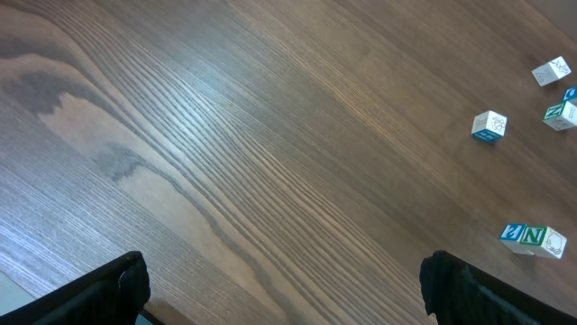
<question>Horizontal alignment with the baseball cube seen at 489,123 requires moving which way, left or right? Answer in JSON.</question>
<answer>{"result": "right"}</answer>
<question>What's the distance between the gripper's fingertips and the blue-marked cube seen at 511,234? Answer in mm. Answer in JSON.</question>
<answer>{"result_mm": 445}</answer>
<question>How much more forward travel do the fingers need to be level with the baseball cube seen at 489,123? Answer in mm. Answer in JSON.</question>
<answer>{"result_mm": 329}</answer>
